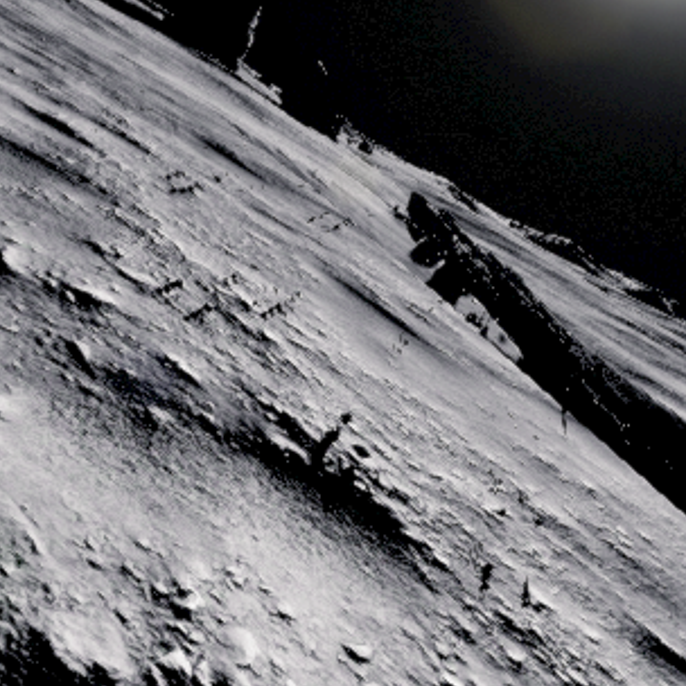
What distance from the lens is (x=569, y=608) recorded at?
226cm

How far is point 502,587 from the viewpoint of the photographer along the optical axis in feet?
6.73

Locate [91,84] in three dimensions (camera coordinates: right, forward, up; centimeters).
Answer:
(-277, 739, 284)

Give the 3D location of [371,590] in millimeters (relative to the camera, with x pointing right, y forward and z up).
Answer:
(47, 1550, -493)

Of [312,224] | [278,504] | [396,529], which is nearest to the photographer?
[278,504]

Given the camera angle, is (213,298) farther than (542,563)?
Yes

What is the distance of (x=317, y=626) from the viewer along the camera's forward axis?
1305mm

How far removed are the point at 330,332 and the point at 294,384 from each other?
3.86 ft

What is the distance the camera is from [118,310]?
6.72 feet

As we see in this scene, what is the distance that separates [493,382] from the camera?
4.95 metres

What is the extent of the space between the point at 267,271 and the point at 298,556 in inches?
105

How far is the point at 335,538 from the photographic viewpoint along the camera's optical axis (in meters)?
1.65

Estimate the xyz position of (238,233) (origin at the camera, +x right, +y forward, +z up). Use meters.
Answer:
(-0.67, 4.43, 0.70)

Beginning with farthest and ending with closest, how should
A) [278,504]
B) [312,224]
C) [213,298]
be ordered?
[312,224] > [213,298] > [278,504]

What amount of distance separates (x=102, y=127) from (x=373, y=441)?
144 inches

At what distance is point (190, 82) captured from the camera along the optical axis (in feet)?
76.6

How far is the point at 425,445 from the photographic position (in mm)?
2846

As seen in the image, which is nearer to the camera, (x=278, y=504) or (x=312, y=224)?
(x=278, y=504)

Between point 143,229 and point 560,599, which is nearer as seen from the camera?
point 560,599

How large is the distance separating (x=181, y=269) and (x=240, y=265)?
862 millimetres

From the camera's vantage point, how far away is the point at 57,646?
3.10 ft

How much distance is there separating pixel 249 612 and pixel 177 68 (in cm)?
2753

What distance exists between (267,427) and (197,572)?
0.74 meters
